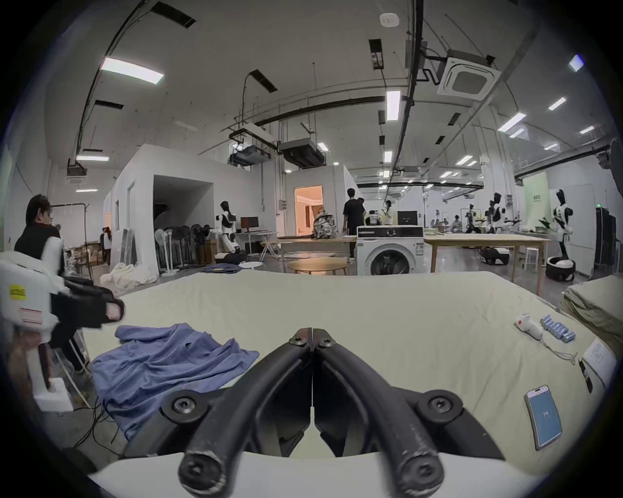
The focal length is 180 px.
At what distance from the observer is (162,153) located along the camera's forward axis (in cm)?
310.5

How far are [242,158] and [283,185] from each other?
1.907 meters

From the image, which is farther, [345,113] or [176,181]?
[345,113]

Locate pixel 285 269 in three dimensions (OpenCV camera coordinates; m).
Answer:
(-0.311, 0.248, 2.182)

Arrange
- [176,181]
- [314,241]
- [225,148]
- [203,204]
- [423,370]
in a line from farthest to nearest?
[225,148] > [203,204] > [176,181] > [314,241] > [423,370]

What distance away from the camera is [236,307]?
2.216ft

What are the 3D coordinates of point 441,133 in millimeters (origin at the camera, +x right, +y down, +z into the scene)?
(5975, -5353, 5995)

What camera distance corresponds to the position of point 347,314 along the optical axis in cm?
61.1

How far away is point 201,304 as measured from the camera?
678 mm

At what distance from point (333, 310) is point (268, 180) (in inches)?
260.02

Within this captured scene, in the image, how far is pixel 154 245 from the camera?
121.96 inches

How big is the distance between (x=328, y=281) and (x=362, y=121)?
306.56 inches

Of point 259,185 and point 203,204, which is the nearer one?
point 203,204

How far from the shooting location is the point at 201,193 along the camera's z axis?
16.011ft

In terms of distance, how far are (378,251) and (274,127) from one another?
637.4 cm

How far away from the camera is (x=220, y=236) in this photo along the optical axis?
4.045 metres

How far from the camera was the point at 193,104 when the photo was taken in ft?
13.076

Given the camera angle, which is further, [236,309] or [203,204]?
[203,204]

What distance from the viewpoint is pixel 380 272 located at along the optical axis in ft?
5.178

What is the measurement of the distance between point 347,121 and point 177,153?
6290 mm

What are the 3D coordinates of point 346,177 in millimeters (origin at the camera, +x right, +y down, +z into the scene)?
(1331, -2744, 6613)

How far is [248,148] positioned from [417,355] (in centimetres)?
643.1

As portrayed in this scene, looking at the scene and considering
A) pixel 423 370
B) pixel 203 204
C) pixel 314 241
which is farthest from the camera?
pixel 203 204
